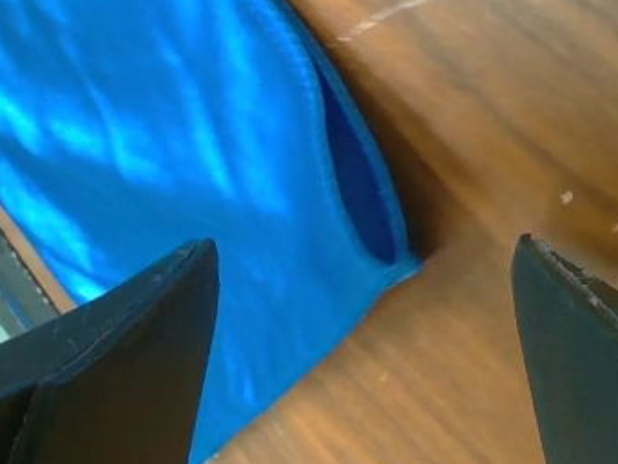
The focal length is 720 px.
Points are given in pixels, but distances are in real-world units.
For the log: distance between the spot at pixel (209, 256) and the spot at pixel (171, 414)? No need to be exact. Don't use digits.
three centimetres
Does the spot at pixel (209, 256) or the spot at pixel (171, 414) sit farther from the camera?
the spot at pixel (209, 256)
How far does the camera sit from the spot at pixel (156, 164)? No need to be exact. Don't use digits.
twenty-seven centimetres
For the spot at pixel (196, 330) and the spot at pixel (323, 98), which is farther from the camera?
the spot at pixel (323, 98)
please estimate depth for the spot at pixel (258, 202)
No need to be exact. Don't use digits.
twenty-three centimetres
Distance, the spot at pixel (156, 164) to the spot at pixel (196, 330)? No need to be exact. Don't use digits.
fifteen centimetres
Please give distance of the spot at pixel (258, 202) from the spot at pixel (323, 98). No need to be exact. Don't use digits.
five centimetres
please estimate depth for the spot at pixel (171, 196)
No need to be exact. Don't use digits.
twenty-seven centimetres
